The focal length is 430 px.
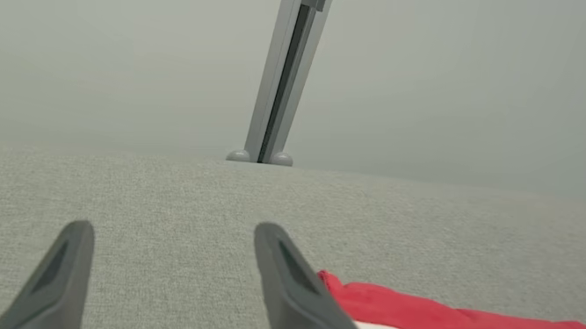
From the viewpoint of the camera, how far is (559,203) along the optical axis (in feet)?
1.654

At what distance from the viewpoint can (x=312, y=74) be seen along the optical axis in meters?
0.709

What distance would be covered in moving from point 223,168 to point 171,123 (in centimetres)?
31.5

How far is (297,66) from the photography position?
70.1 centimetres

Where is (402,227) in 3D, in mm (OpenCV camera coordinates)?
(83, 50, 360)

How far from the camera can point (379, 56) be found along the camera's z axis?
2.376ft

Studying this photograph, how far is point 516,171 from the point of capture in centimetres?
91.0

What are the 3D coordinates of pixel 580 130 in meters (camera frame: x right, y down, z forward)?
(0.502, -0.057, 0.898)

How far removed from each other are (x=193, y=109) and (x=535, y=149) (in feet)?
2.065

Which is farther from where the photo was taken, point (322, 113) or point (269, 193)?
point (322, 113)

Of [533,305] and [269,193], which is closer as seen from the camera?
[533,305]

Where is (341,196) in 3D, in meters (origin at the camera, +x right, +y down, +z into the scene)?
(0.040, 0.028, 0.386)

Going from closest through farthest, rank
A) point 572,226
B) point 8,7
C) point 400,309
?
point 400,309 → point 572,226 → point 8,7

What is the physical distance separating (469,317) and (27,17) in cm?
59.7

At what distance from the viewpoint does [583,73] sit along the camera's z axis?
0.839 m

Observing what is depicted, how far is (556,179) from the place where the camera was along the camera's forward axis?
94.5 cm

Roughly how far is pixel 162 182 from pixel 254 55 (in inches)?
14.55

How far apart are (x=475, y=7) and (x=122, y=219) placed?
64.6 cm

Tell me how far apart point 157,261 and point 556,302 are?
0.266 m

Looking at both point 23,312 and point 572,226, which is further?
point 572,226

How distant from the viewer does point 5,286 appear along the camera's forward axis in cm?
19.4

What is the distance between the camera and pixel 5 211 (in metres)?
0.247

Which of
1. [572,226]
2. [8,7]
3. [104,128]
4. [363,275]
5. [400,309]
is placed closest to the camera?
[400,309]
